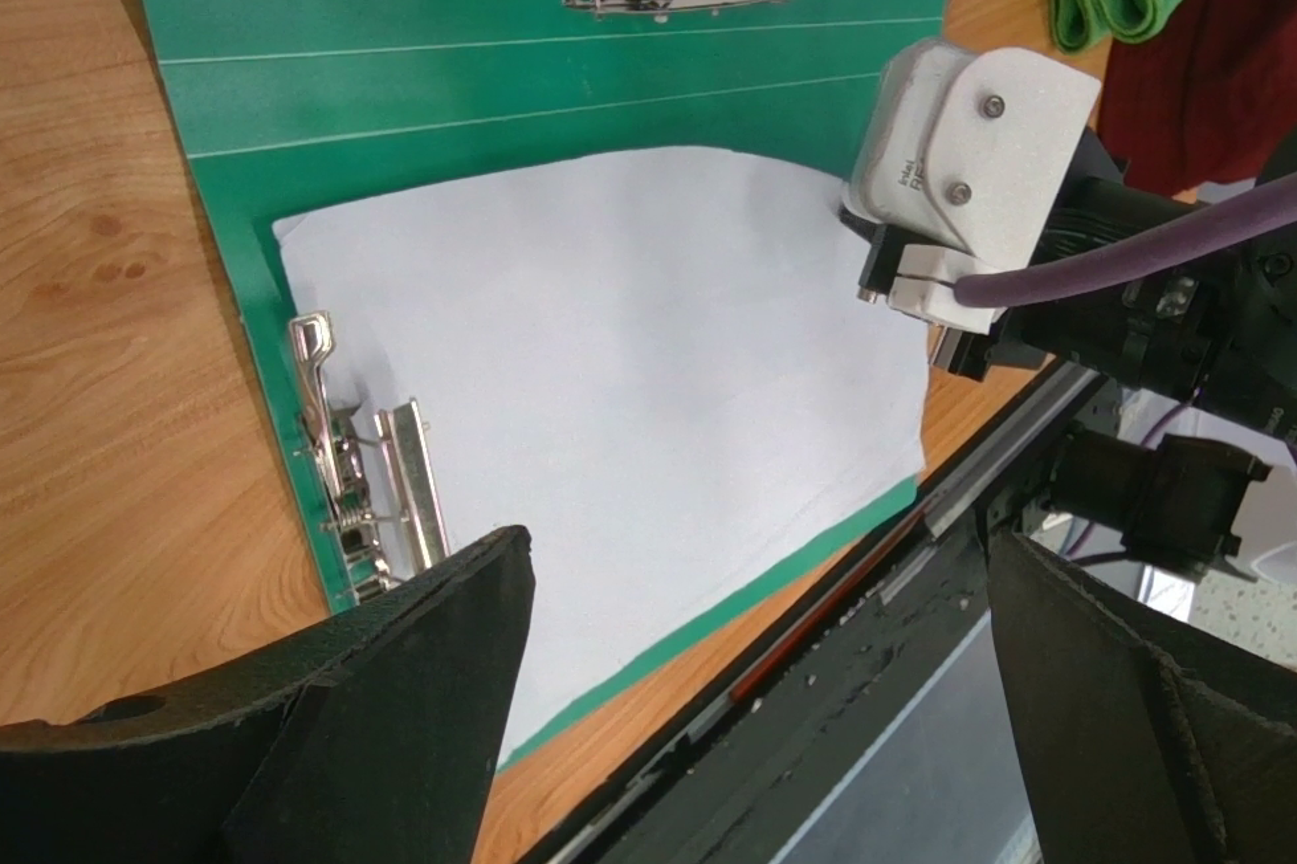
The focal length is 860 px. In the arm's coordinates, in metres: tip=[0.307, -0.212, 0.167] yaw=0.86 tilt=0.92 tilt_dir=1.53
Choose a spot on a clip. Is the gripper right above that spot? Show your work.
Clip: at (330, 428)
Where the gripper would land: (378, 374)
Gap right in the image ≈ -0.017 m
Gap up in the image ≈ -0.013 m
Image right, in the arm's axes = (cos(yaw), sin(yaw)) = (cos(0.86), sin(0.86)) = (0.652, 0.758)
Image up, in the arm's axes = (-sin(yaw), cos(yaw)) = (-0.758, 0.652)
Move = gap right × image right + gap up × image up = -0.017 × (0.652, 0.758) + (-0.013) × (-0.758, 0.652) = (-0.001, -0.021) m
Target = tip + move = (0.307, -0.212) + (-0.001, -0.021) = (0.306, -0.233) m
Distance to move = √((-0.001)² + (-0.021)²) = 0.021 m
Lined up (within 0.02 m)? 0.021 ≥ 0.02, so no
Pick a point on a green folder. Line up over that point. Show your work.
Green folder: at (371, 77)
Where the gripper would land: (378, 374)
Gap right in the image ≈ 0.008 m
Gap up in the image ≈ 0.081 m
Image right, in the arm's axes = (cos(yaw), sin(yaw)) = (cos(0.86), sin(0.86)) = (0.652, 0.758)
Image up, in the arm's axes = (-sin(yaw), cos(yaw)) = (-0.758, 0.652)
Move = gap right × image right + gap up × image up = 0.008 × (0.652, 0.758) + 0.081 × (-0.758, 0.652) = (-0.056, 0.059) m
Target = tip + move = (0.307, -0.212) + (-0.056, 0.059) = (0.251, -0.153) m
Distance to move = √((-0.056)² + 0.059²) = 0.081 m
Lined up to begin with (within 0.02 m)? 0.081 ≥ 0.02, so no
